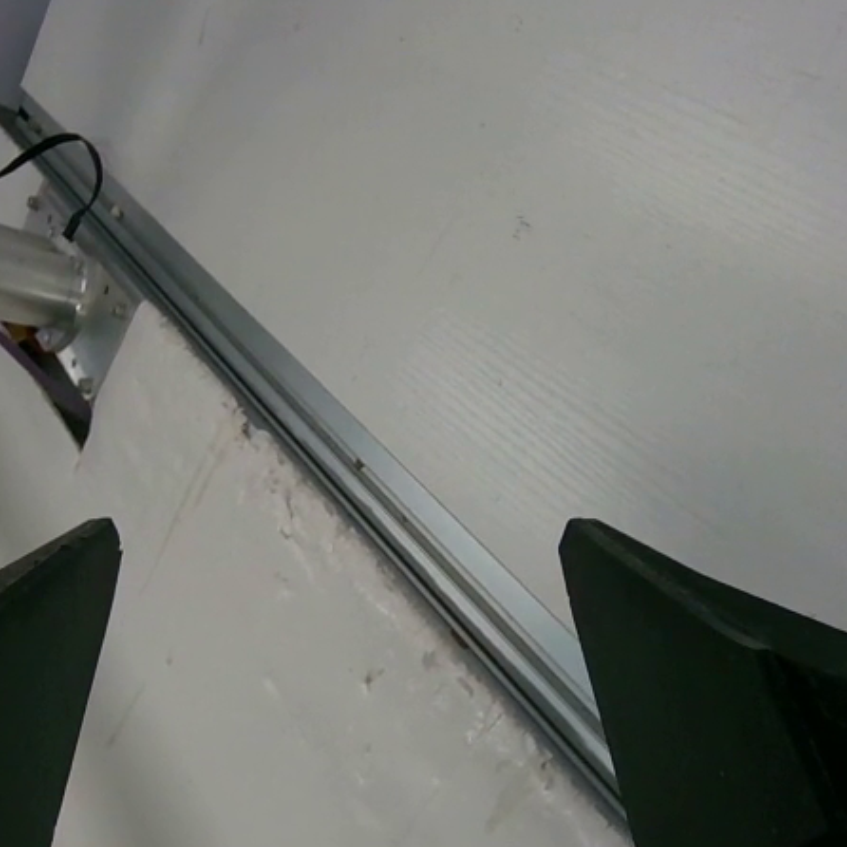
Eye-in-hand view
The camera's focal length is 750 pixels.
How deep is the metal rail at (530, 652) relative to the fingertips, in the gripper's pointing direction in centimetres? 4.2
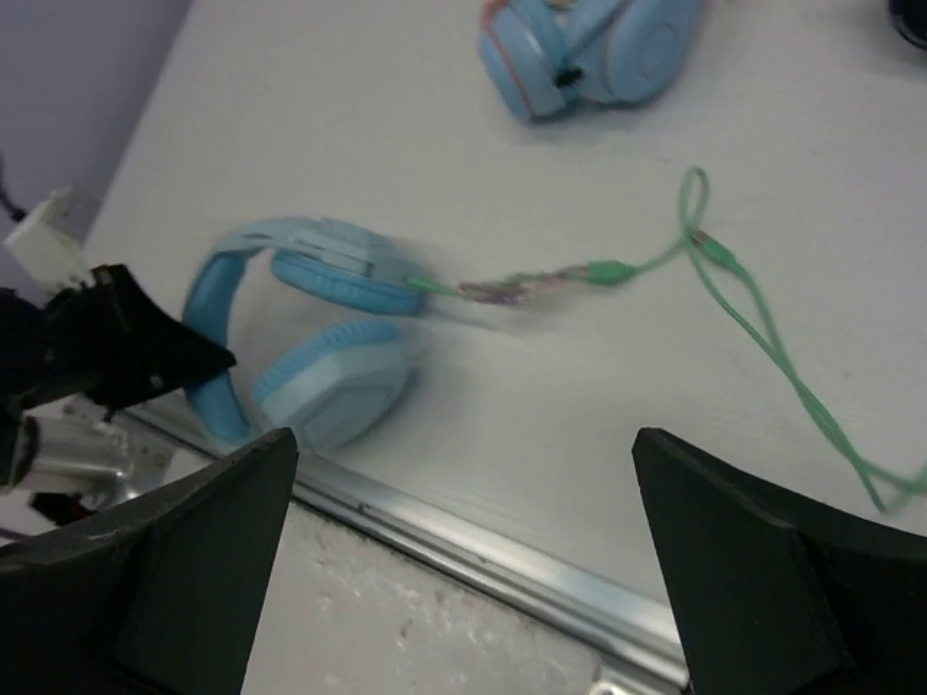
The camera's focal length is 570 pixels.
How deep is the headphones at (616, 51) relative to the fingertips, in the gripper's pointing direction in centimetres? 29.3
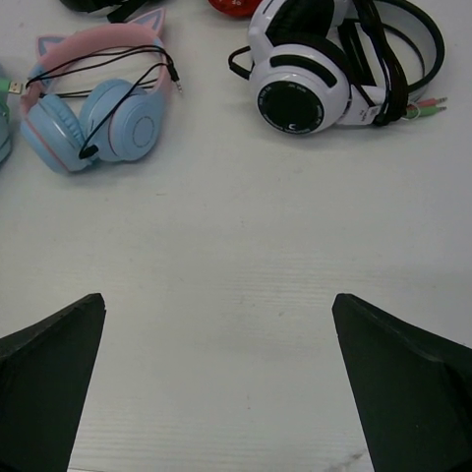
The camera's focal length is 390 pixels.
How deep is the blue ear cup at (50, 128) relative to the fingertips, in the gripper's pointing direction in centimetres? 25.0
